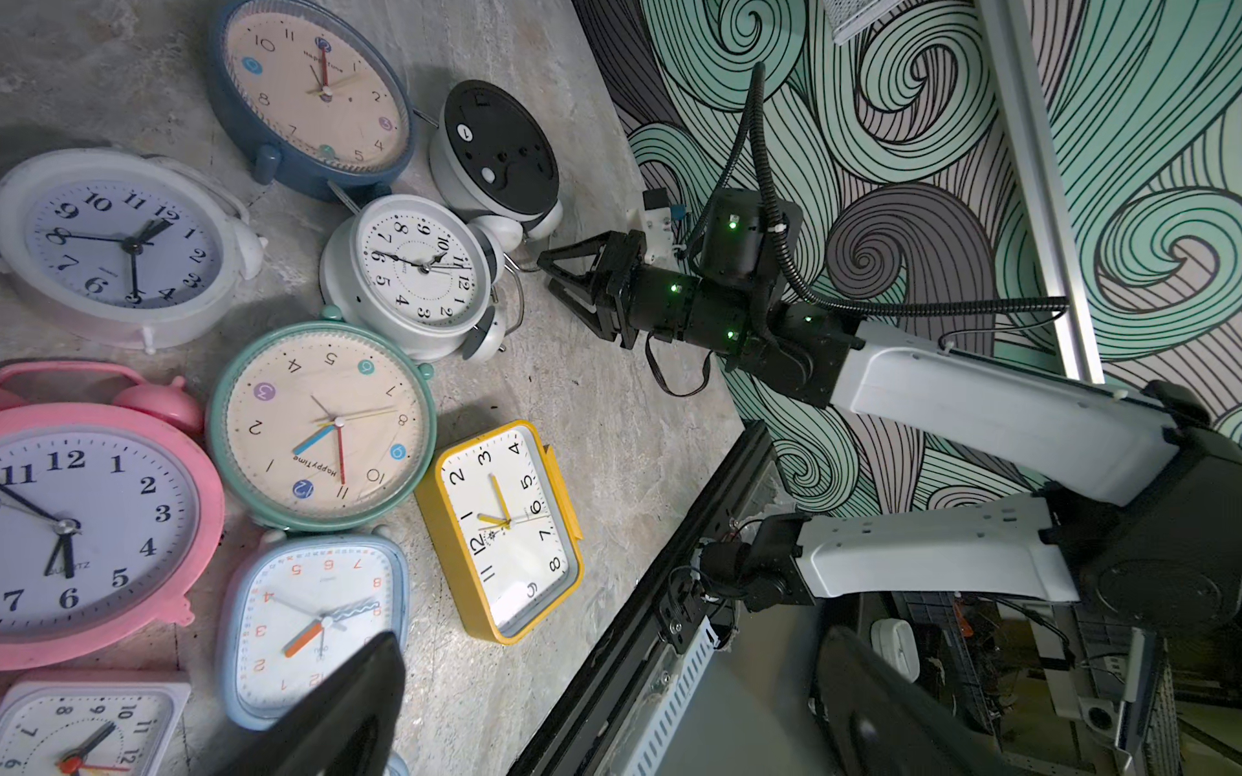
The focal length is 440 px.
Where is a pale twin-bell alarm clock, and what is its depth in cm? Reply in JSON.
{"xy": [127, 257], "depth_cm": 22.8}
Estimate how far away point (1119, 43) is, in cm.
41.3
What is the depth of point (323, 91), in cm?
31.5
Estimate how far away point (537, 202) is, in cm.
41.7
